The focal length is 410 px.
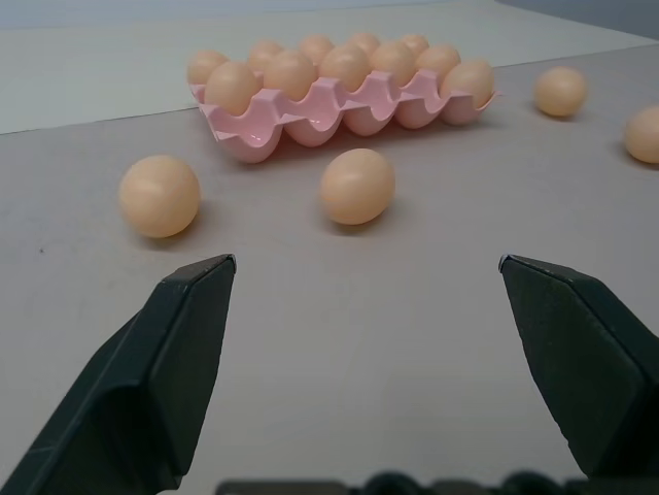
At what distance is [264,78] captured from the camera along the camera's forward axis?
307 millimetres

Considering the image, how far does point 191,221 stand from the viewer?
0.707 ft

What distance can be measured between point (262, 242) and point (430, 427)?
0.405 ft

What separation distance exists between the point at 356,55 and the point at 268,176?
0.13 metres

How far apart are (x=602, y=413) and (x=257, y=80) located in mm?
296

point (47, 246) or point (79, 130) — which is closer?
point (47, 246)

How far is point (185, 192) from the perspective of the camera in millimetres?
207

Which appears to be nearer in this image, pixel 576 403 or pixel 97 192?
pixel 576 403

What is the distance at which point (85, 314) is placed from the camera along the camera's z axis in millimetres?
172

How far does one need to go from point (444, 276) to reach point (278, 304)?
8.1 cm

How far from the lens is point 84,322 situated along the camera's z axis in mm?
168

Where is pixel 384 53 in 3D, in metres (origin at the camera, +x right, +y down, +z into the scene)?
(0.045, -0.161, 0.330)

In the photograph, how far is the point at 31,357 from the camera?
15.4cm

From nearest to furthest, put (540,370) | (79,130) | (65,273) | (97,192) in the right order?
(540,370) → (65,273) → (97,192) → (79,130)

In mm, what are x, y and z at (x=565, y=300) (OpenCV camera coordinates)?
(45, 10, 76)

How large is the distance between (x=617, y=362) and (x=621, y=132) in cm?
36.0

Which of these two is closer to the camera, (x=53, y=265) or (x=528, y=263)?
(x=528, y=263)

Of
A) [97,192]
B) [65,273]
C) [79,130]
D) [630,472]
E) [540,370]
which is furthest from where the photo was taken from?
[79,130]

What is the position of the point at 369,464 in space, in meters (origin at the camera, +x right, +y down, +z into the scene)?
(0.012, 0.068, 0.126)

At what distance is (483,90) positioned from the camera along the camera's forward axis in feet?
1.03

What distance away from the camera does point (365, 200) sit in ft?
0.69

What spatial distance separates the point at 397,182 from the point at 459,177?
4.4 centimetres

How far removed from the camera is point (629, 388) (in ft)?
0.20
